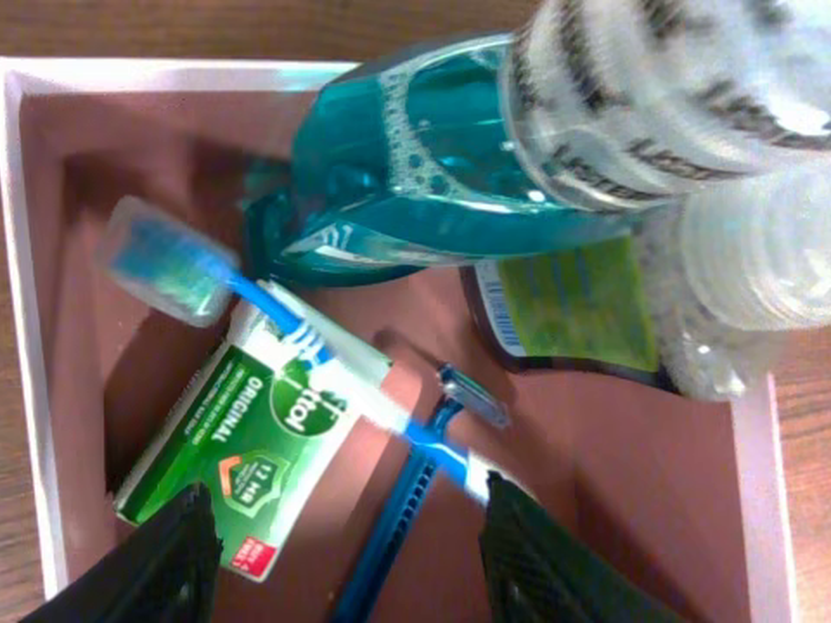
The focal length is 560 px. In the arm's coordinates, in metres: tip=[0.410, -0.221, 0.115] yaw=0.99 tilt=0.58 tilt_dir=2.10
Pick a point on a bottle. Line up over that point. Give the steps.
Bottle: pixel (489, 146)
Spot straight below the gripper: (271, 431)
Error right in the picture ≈ 0.014 m
Error up in the picture ≈ 0.057 m
Picture right, in the arm's axes = (cos(yaw), sin(yaw)) = (cos(0.99), sin(0.99)) = (0.549, 0.836)
Picture up, in the arm's axes = (-sin(yaw), cos(yaw)) = (-0.836, 0.549)
Move = error right × picture right + error up × picture up = 0.014 × (0.549, 0.836) + 0.057 × (-0.836, 0.549) = (-0.040, 0.043) m
Goal = tip + move = (0.410, -0.221) + (-0.040, 0.043) = (0.370, -0.178) m
Distance to move = √((-0.040)² + 0.043²) = 0.059 m
Lined up to begin with (within 0.02 m)? 0.059 ≥ 0.02, so no
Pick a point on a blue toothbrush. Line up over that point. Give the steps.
Blue toothbrush: pixel (173, 269)
Spot straight below the gripper: (271, 431)
Error right in the picture ≈ -0.032 m
Error up in the picture ≈ 0.050 m
Picture right, in the arm's axes = (cos(yaw), sin(yaw)) = (cos(0.99), sin(0.99)) = (0.549, 0.836)
Picture up, in the arm's axes = (-sin(yaw), cos(yaw)) = (-0.836, 0.549)
Move = error right × picture right + error up × picture up = -0.032 × (0.549, 0.836) + 0.050 × (-0.836, 0.549) = (-0.059, 0.001) m
Goal = tip + move = (0.410, -0.221) + (-0.059, 0.001) = (0.351, -0.220) m
Distance to move = √((-0.059)² + 0.001²) = 0.059 m
Lined up to begin with (within 0.02 m)? 0.059 ≥ 0.02, so no
